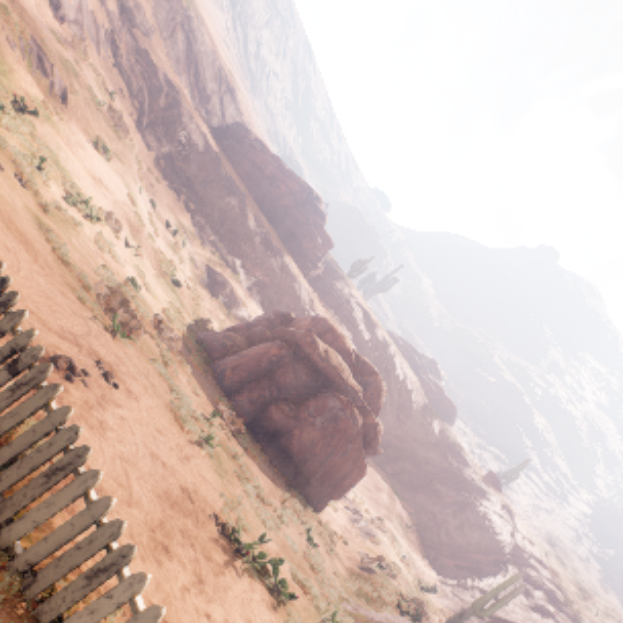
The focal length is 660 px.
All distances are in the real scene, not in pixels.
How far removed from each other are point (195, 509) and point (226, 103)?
56166 mm

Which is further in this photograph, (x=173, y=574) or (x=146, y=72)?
(x=146, y=72)

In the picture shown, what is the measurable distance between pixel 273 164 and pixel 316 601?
144 ft

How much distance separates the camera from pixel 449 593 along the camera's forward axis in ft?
135

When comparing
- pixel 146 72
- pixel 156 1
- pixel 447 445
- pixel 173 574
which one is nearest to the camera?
pixel 173 574

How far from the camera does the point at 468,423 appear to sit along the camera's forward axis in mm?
77547

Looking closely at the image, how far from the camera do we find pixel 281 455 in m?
22.8

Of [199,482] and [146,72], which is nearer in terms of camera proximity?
[199,482]

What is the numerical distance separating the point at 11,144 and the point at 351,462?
1459 cm

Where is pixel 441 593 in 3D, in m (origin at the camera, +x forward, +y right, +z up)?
(40.52, 8.64, -18.74)

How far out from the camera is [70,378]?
885 centimetres

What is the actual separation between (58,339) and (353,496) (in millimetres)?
30641

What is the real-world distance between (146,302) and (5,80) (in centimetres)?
877

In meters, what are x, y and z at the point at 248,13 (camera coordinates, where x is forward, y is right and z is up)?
(84.73, -6.98, 34.12)

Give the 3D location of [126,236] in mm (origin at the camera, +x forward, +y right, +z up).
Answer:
(23994, -6375, 2358)

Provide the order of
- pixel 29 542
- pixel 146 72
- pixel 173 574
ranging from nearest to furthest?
1. pixel 29 542
2. pixel 173 574
3. pixel 146 72

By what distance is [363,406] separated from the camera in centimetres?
2396

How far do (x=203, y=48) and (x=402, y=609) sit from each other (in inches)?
1980

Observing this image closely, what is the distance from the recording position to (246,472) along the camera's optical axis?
55.4 ft

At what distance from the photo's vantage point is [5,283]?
670cm

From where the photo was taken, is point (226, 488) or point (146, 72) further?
point (146, 72)

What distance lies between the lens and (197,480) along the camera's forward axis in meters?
11.1

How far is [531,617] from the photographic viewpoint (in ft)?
137
